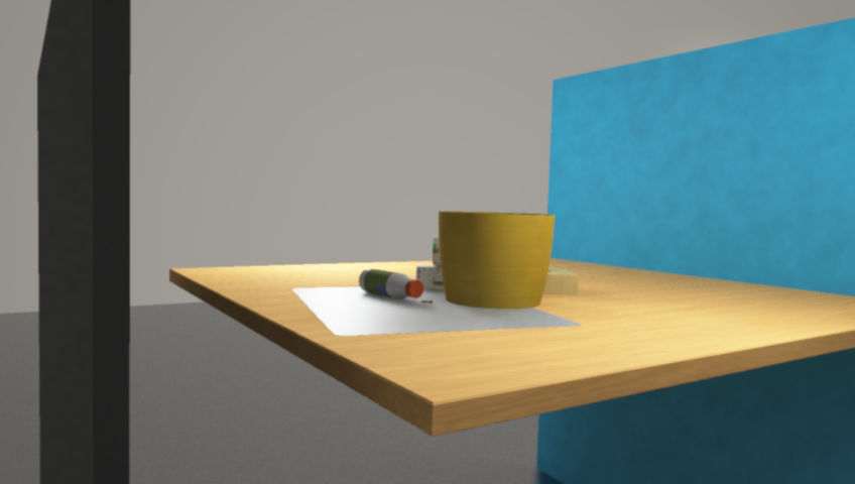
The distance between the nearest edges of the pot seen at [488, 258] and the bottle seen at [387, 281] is 37 mm.
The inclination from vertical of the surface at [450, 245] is 5 deg.
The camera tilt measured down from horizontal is 4 deg.
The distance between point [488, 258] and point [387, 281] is 187 mm.
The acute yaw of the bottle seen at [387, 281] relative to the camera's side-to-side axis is 50 deg.
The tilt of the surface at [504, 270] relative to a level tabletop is 82 deg.
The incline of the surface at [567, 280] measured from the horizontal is 89 deg.
